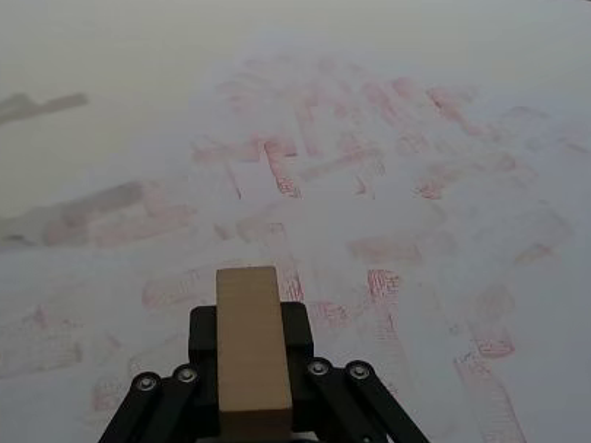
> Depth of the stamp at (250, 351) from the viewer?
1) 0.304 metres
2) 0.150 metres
2
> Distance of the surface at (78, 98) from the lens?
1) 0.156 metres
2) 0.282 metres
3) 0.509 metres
2
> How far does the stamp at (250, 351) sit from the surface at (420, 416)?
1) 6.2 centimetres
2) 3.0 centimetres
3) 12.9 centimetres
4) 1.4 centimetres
1
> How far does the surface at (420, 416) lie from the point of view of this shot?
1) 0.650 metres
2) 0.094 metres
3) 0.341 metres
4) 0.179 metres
4
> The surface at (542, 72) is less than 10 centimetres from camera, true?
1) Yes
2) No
2
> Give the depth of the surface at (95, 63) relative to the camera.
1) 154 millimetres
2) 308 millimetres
2
